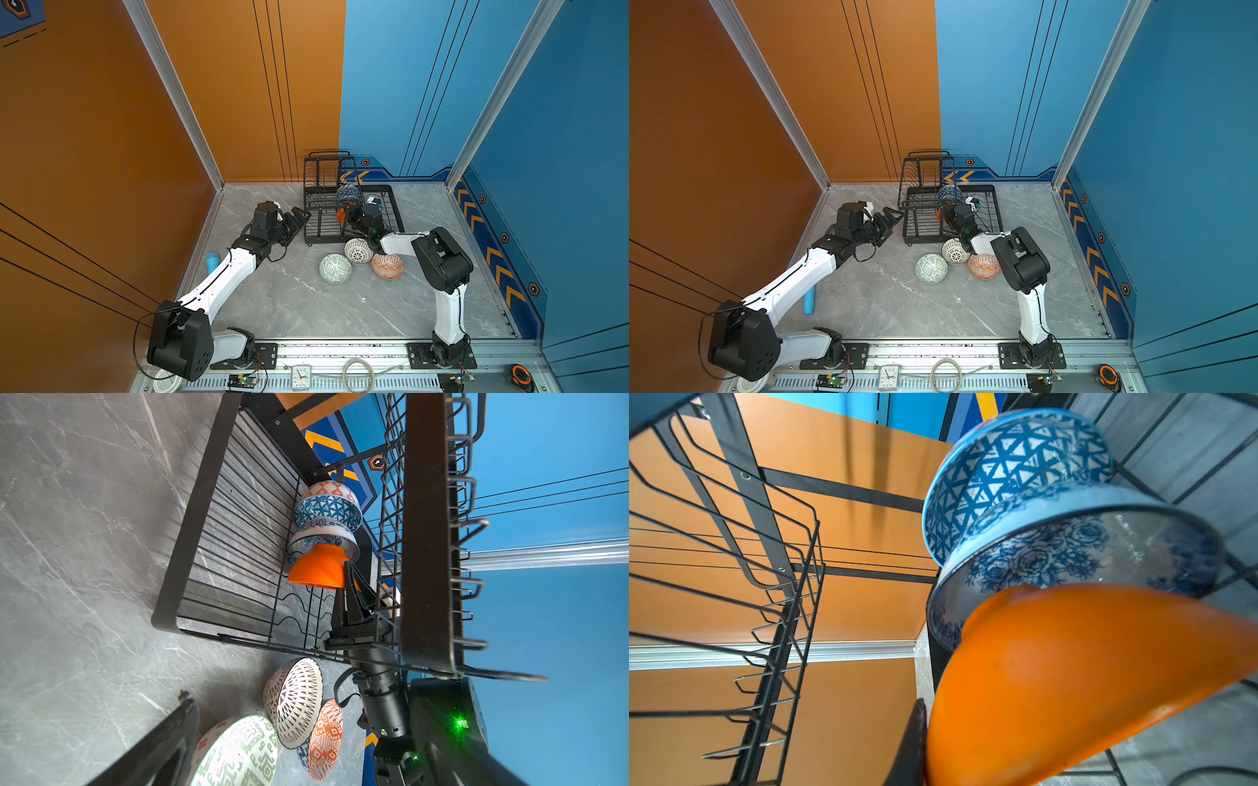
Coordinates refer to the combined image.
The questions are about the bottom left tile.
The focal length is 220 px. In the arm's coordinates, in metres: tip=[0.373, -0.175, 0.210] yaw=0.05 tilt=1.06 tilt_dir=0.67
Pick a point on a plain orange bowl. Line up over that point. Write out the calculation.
Plain orange bowl: at (316, 569)
Going straight down, the gripper lands at: (128, 653)
Offset right in the picture ≈ 0.166 m
Offset up in the picture ≈ 0.083 m
Picture right, in the arm's axes = (cos(yaw), sin(yaw)) = (cos(0.05), sin(0.05)) = (0.999, 0.050)
Picture up, in the arm's axes = (-sin(yaw), cos(yaw)) = (-0.050, 0.999)
Move = offset right · picture right + offset up · picture up = 0.166 · (0.999, 0.050) + 0.083 · (-0.050, 0.999) = (0.162, 0.091) m
Target = tip + move = (0.373, -0.175) + (0.162, 0.091) = (0.535, -0.084) m
Length of the move = √(0.162² + 0.091²) = 0.186 m
Lined up before the move (within 0.02 m)? 0.186 ≥ 0.02, so no
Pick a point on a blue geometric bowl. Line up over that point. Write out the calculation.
Blue geometric bowl: at (327, 512)
Going straight down, the gripper lands at: (128, 653)
Offset right in the picture ≈ 0.211 m
Offset up in the picture ≈ 0.173 m
Picture right, in the arm's axes = (cos(yaw), sin(yaw)) = (cos(0.05), sin(0.05)) = (0.999, 0.050)
Picture up, in the arm's axes = (-sin(yaw), cos(yaw)) = (-0.050, 0.999)
Move = offset right · picture right + offset up · picture up = 0.211 · (0.999, 0.050) + 0.173 · (-0.050, 0.999) = (0.202, 0.183) m
Target = tip + move = (0.373, -0.175) + (0.202, 0.183) = (0.575, 0.008) m
Length of the move = √(0.202² + 0.183²) = 0.273 m
Lined up before the move (within 0.02 m)? 0.273 ≥ 0.02, so no
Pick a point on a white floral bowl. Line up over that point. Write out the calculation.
White floral bowl: at (323, 539)
Going straight down, the gripper lands at: (128, 653)
Offset right in the picture ≈ 0.194 m
Offset up in the picture ≈ 0.128 m
Picture right, in the arm's axes = (cos(yaw), sin(yaw)) = (cos(0.05), sin(0.05)) = (0.999, 0.050)
Picture up, in the arm's axes = (-sin(yaw), cos(yaw)) = (-0.050, 0.999)
Move = offset right · picture right + offset up · picture up = 0.194 · (0.999, 0.050) + 0.128 · (-0.050, 0.999) = (0.187, 0.138) m
Target = tip + move = (0.373, -0.175) + (0.187, 0.138) = (0.560, -0.037) m
Length of the move = √(0.187² + 0.138²) = 0.232 m
Lined up before the move (within 0.02 m)? 0.232 ≥ 0.02, so no
